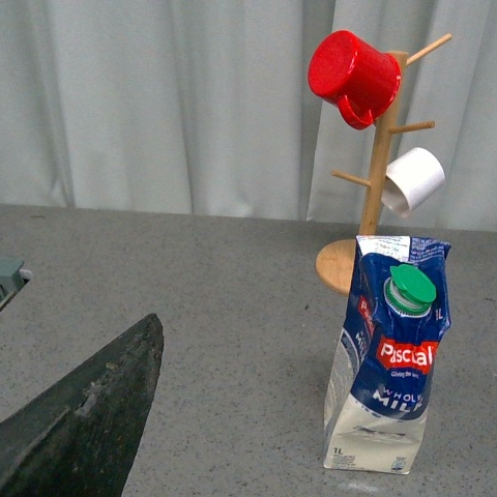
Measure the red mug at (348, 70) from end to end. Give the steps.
Real span ≈ 9.2 cm
Edge pixels: (320, 45), (388, 106)
Apparent span = sqrt((388 - 320)^2 + (106 - 45)^2) = 91 px
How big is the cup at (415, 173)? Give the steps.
Real span ≈ 8.6 cm
Edge pixels: (383, 203), (434, 157)
Apparent span = sqrt((434 - 383)^2 + (203 - 157)^2) = 69 px
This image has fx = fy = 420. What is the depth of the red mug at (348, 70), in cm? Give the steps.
Distance = focal length * real span / apparent span = 420 * 9.2 / 91 = 42.5 cm
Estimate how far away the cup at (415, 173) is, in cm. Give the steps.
Distance = focal length * real span / apparent span = 420 * 8.6 / 69 = 52.3 cm
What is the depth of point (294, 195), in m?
0.687
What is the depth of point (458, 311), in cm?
54.0
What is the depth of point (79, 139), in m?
0.646
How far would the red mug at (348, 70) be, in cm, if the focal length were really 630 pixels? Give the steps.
Distance = focal length * real span / apparent span = 630 * 9.2 / 91 = 63.7 cm
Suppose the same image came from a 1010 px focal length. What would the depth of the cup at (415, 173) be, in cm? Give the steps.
Distance = focal length * real span / apparent span = 1010 * 8.6 / 69 = 125.9 cm
